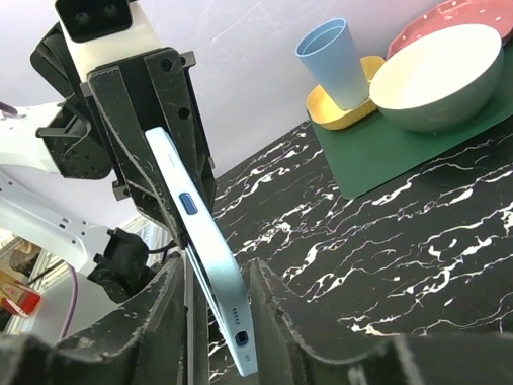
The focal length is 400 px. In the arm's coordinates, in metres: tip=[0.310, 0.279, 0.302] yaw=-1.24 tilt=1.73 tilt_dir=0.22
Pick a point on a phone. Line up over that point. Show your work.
Phone: pixel (209, 254)
Going straight down, the gripper lands at: (216, 265)
Offset right in the image ≈ -0.001 m
Offset up in the image ≈ 0.004 m
Image right, in the arm's axes = (cos(yaw), sin(yaw)) = (cos(-1.24), sin(-1.24)) = (0.325, -0.946)
Image up, in the arm's axes = (-sin(yaw), cos(yaw)) = (0.946, 0.325)
Move = offset right × image right + offset up × image up = -0.001 × (0.325, -0.946) + 0.004 × (0.946, 0.325) = (0.003, 0.002) m
New position = tip + move = (0.310, 0.279) + (0.003, 0.002) = (0.313, 0.281) m
Distance to move = √(0.003² + 0.002²) = 0.004 m
Lined up already (within 0.02 m)? 0.004 < 0.02, so yes
